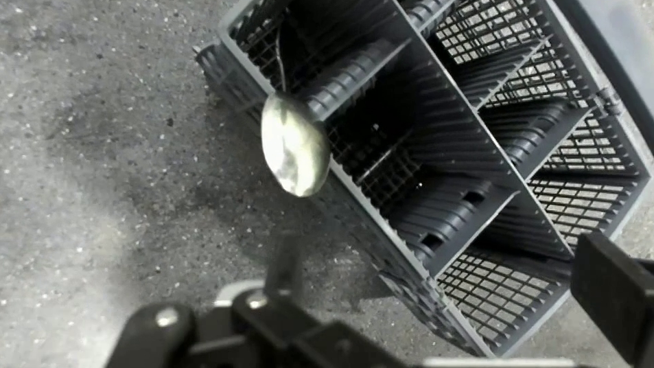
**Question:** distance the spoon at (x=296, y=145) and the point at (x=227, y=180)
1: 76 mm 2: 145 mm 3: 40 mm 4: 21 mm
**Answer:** 2

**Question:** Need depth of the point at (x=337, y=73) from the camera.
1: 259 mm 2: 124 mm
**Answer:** 1

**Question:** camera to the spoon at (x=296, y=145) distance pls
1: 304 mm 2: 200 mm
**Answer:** 2

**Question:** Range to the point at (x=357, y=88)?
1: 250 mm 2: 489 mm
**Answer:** 1

